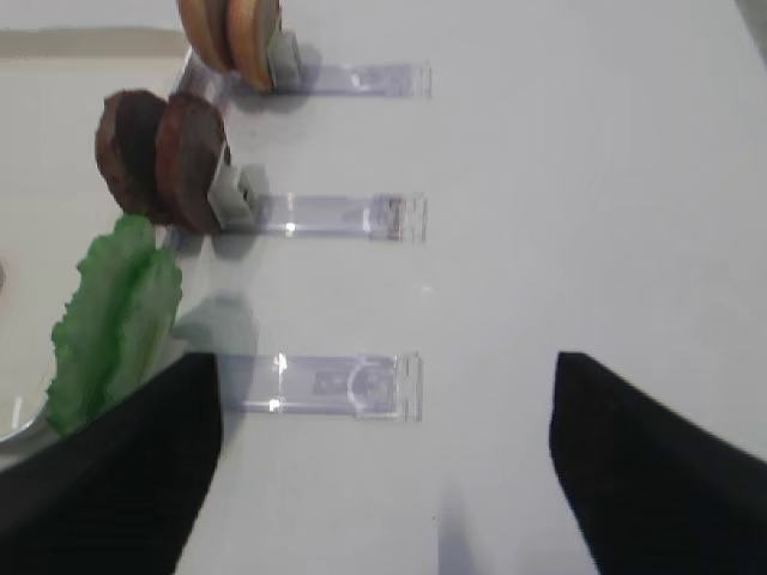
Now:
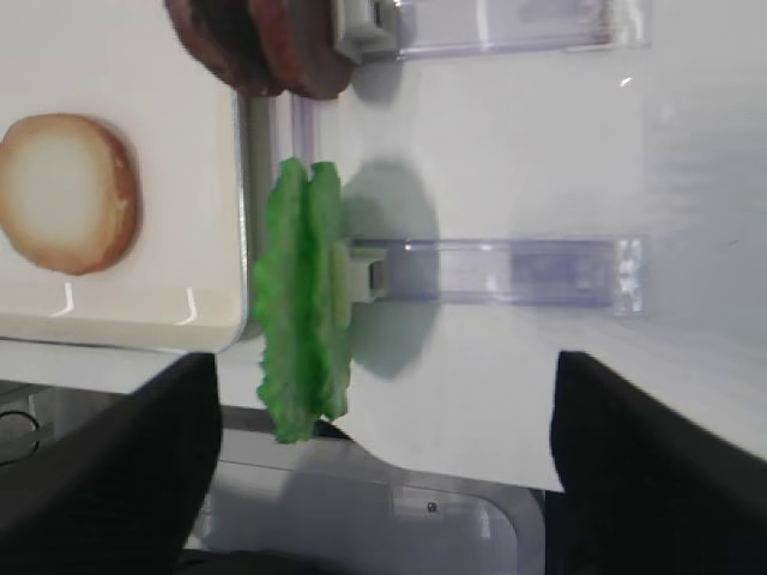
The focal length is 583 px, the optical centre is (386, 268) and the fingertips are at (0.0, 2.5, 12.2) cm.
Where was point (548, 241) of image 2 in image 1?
[345, 358]
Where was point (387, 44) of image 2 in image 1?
[247, 218]
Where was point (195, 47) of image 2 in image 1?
[106, 161]
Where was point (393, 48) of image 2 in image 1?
[251, 223]
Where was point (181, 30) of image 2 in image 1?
[100, 147]
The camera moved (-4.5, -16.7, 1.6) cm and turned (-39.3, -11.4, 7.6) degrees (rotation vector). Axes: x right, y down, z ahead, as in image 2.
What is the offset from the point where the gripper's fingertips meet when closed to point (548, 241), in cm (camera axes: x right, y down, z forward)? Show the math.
Match in image 1: (345, 358)
Lens distortion: small
Without the rotation = (345, 358) rotated by (39.3, 11.4, -7.6) degrees = (452, -80)
Disparity in y = -80 − 241 = -321 px
Pixels from centre = -80 − 268 = -348 px
Depth = (focal length × move down − pixels from centre × move ahead) / disparity = (583 × (-16.7) − (-348) × 1.6) / (-321) = (-9736.1 − (-556.8)) / (-321) = -9179.3 / (-321) = 28.6 cm
Right of the camera = (x − centre x) × depth / focal length = (548 − 386) × 28.6 / 583 = 7.9 cm
Down from the camera = (y − centre y) × depth / focal length = (241 − 268) × 28.6 / 583 = -1.3 cm
Offset = (right, down, depth) − fingertips = (7.9, -1.3, 28.6) − (0.0, 2.5, 12.2) = (7.9, -3.8, 16.4) cm
Would closing now pinch that exact spot? no
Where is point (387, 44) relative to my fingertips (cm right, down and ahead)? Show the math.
Match in image 1: (247, 218)
Lens distortion: small
Without the rotation = (247, 218) rotated by (39.3, 11.4, -7.6) degrees = (302, -265)
Disparity in y = -265 − 44 = -309 px
Pixels from centre = -265 − 268 = -533 px
Depth = (focal length × move down − pixels from centre × move ahead) / disparity = (583 × (-16.7) − (-533) × 1.6) / (-309) = (-9736.1 − (-852.8)) / (-309) = -8883.3 / (-309) = 28.7 cm
Right of the camera = (x − centre x) × depth / focal length = (387 − 386) × 28.7 / 583 = 0.0 cm
Down from the camera = (y − centre y) × depth / focal length = (44 − 268) × 28.7 / 583 = -11.0 cm
Offset = (right, down, depth) − fingertips = (0.0, -11.0, 28.7) − (0.0, 2.5, 12.2) = (0.0, -13.5, 16.5) cm
Would closing now pinch that exact spot? no
